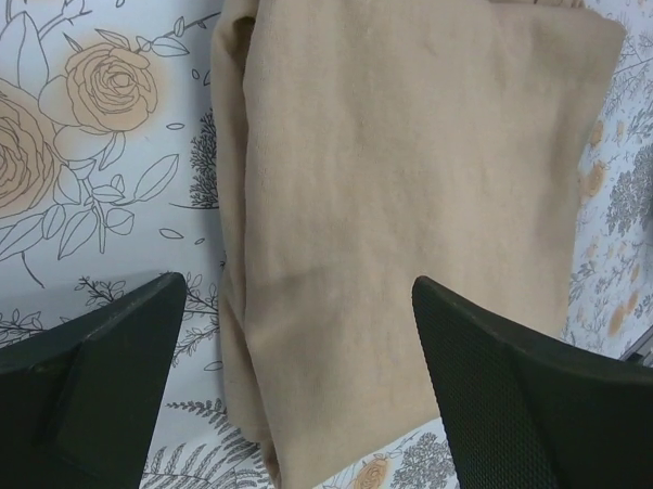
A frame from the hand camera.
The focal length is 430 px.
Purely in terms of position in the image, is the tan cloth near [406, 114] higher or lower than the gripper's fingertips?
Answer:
higher
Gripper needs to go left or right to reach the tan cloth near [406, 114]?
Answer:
right
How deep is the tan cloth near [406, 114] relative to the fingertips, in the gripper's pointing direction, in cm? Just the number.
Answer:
5.7
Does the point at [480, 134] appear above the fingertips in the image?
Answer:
yes
